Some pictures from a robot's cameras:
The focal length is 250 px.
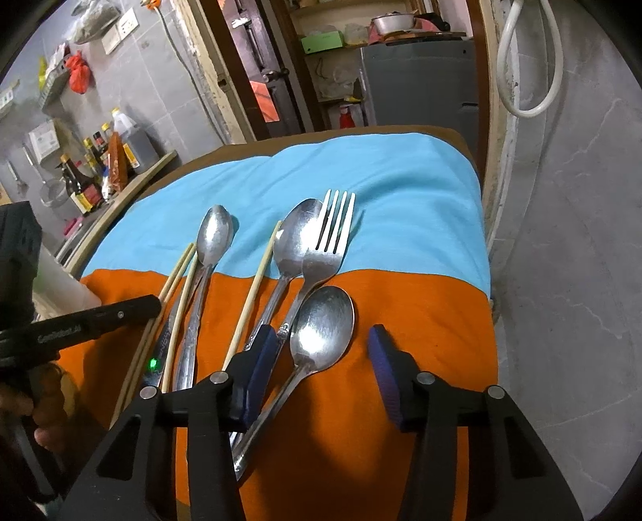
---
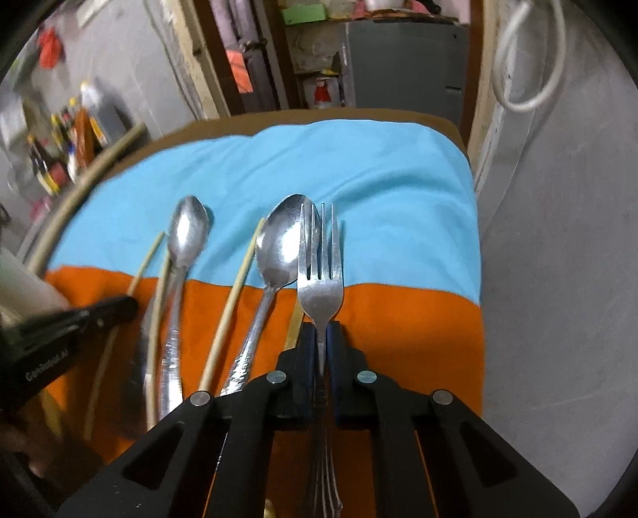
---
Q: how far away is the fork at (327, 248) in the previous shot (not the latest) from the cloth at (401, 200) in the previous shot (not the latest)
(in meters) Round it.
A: 0.07 m
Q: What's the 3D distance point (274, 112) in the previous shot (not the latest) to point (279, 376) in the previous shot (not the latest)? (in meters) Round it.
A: 1.35 m
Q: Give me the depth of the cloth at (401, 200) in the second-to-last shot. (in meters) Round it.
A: 0.17 m
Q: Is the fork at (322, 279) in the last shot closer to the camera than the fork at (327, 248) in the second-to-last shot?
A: yes
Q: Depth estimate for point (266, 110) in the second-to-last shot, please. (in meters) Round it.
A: 1.11 m
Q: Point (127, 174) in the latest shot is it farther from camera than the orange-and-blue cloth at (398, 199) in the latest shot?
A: yes
